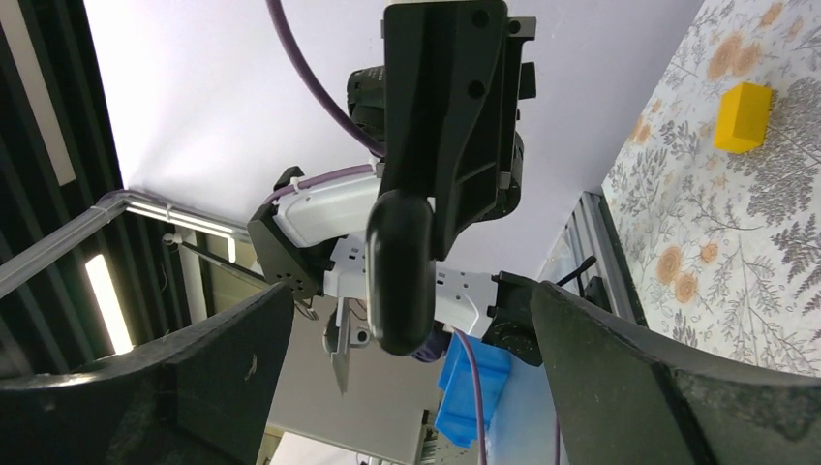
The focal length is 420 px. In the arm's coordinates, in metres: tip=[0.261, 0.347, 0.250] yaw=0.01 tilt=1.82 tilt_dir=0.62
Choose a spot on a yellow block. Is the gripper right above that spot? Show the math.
Yellow block: pixel (744, 101)
Spot straight below the gripper: (412, 288)
Offset right in the picture ≈ 0.223 m
Offset up in the picture ≈ 0.180 m
Picture right, in the arm's axes = (cos(yaw), sin(yaw)) = (cos(0.01), sin(0.01)) = (1.000, 0.010)
Picture up, in the arm's axes = (-sin(yaw), cos(yaw)) = (-0.010, 1.000)
Move = offset right * picture right + offset up * picture up = 0.223 * (1.000, 0.010) + 0.180 * (-0.010, 1.000) = (0.221, 0.182) m
New position = tip + move = (0.261, 0.347) + (0.221, 0.182) = (0.482, 0.529) m
Length of the move = sqrt(0.221^2 + 0.182^2) = 0.286 m
Lined up (within 0.02 m)? 0.286 >= 0.02, so no
